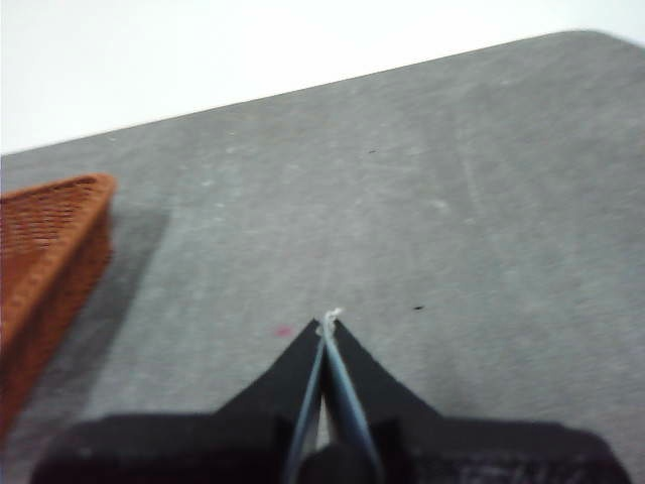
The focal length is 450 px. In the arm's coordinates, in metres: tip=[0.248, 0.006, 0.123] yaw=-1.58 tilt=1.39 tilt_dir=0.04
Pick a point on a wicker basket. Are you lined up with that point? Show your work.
Wicker basket: at (54, 249)
Spot straight below the gripper: below the image
Error right in the image ≈ -0.198 m
Error up in the image ≈ 0.157 m
Image right, in the arm's axes = (cos(yaw), sin(yaw)) = (cos(-1.58), sin(-1.58)) = (-0.009, -1.000)
Image up, in the arm's axes = (-sin(yaw), cos(yaw)) = (1.000, -0.009)
Move = error right × image right + error up × image up = -0.198 × (-0.009, -1.000) + 0.157 × (1.000, -0.009) = (0.159, 0.197) m
New position = tip + move = (0.248, 0.006) + (0.159, 0.197) = (0.407, 0.203) m
Distance to move = √(0.159² + 0.197²) = 0.253 m
Lined up (within 0.02 m)? 0.253 ≥ 0.02, so no
